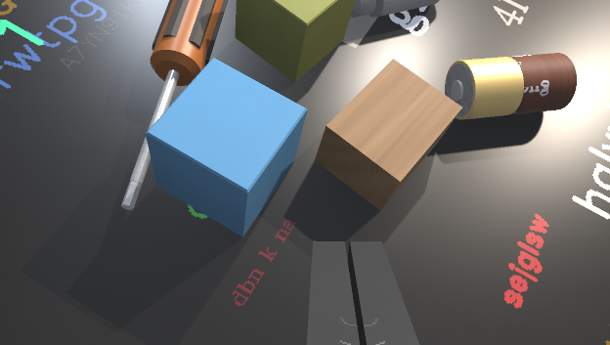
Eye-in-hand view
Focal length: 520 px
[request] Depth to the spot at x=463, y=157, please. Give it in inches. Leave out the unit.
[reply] 9.1
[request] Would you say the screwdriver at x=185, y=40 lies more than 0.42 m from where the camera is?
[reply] No.
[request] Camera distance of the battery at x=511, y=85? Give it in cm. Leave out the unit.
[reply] 22.4
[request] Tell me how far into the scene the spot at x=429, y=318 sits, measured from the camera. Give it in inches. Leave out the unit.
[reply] 7.6
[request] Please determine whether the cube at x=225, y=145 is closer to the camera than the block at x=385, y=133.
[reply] Yes.
